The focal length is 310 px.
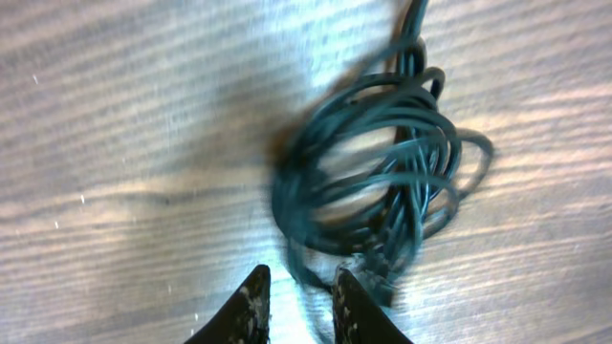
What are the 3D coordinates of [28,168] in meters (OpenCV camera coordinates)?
(-0.135, -0.002, 0.149)

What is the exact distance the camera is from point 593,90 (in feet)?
0.558

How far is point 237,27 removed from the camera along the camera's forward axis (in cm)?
14.4

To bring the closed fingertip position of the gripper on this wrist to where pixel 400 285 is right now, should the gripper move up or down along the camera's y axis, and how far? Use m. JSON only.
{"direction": "down", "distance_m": 0.034}

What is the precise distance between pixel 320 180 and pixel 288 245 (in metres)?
0.041

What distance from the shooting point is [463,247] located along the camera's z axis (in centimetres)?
18.6

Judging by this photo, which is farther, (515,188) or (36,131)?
(515,188)

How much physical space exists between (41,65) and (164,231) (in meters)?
0.095

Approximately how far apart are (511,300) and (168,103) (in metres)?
0.235

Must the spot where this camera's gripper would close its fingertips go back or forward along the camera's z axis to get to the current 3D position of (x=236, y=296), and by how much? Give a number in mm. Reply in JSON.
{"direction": "back", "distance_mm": 24}

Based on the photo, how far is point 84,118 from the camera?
0.480 feet

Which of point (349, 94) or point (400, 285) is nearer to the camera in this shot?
point (349, 94)

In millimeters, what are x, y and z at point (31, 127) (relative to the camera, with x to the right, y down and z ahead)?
(-130, -21, 145)

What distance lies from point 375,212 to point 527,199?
9.3 centimetres

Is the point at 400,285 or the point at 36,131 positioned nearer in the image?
the point at 36,131

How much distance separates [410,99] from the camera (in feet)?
0.517

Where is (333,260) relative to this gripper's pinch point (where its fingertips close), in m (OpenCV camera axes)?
(0.016, 0.016, 0.083)

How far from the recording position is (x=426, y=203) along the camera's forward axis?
17.2 cm

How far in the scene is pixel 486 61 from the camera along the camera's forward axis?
0.525ft

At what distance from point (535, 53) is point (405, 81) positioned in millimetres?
73

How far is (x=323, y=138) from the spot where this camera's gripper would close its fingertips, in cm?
8.2

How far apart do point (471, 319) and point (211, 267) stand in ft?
0.550

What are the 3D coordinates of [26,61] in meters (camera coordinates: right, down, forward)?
(-0.126, -0.050, 0.138)

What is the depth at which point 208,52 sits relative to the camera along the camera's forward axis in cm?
14.5

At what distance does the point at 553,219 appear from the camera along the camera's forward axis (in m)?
0.188
